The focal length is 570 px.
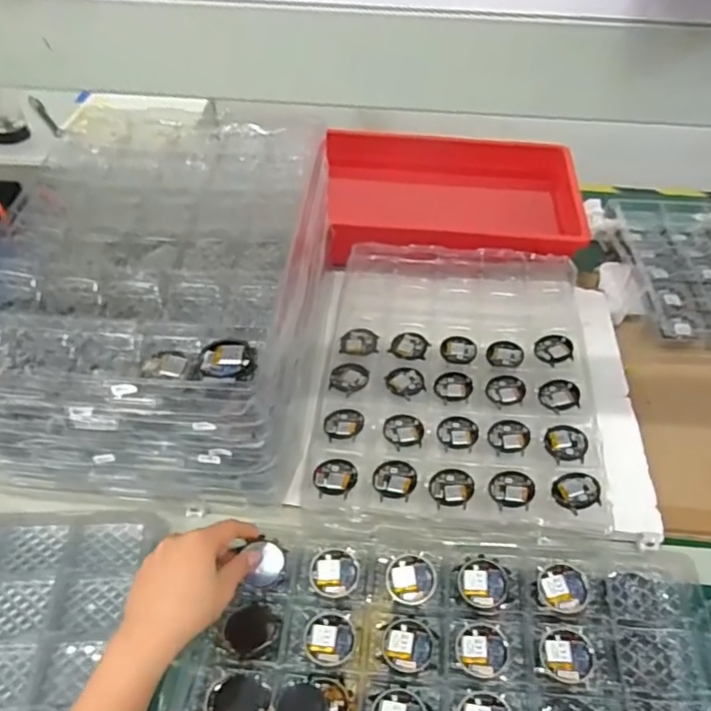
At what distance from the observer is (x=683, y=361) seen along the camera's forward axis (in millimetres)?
755

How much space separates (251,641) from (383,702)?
124 mm

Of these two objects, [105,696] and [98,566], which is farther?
[98,566]

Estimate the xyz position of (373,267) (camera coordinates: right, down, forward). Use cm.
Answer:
(2.6, -11.4, 82.1)

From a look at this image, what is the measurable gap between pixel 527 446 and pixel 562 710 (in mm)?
257

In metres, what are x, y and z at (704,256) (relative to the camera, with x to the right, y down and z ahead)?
(0.521, -0.139, 0.868)

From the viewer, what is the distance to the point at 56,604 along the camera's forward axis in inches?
19.05

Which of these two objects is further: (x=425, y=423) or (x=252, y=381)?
(x=425, y=423)

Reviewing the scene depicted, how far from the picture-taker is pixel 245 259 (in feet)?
1.947

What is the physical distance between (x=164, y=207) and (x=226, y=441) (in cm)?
28.3

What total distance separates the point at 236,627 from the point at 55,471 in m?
0.231

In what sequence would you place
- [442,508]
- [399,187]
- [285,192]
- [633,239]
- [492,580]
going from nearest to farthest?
[492,580]
[442,508]
[285,192]
[633,239]
[399,187]

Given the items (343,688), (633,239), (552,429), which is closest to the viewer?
(343,688)

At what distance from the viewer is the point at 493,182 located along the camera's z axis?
3.447 ft

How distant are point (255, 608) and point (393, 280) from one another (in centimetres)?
49.1

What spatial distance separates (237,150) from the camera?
729 millimetres

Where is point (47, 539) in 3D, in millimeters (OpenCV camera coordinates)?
(-300, 182, 537)

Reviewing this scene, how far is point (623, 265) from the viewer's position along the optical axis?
843mm

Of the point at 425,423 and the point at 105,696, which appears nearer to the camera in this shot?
the point at 105,696

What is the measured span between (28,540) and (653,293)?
0.807 metres

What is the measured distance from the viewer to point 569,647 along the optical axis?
1.430ft

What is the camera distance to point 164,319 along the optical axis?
0.532 meters

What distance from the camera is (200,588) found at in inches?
15.70
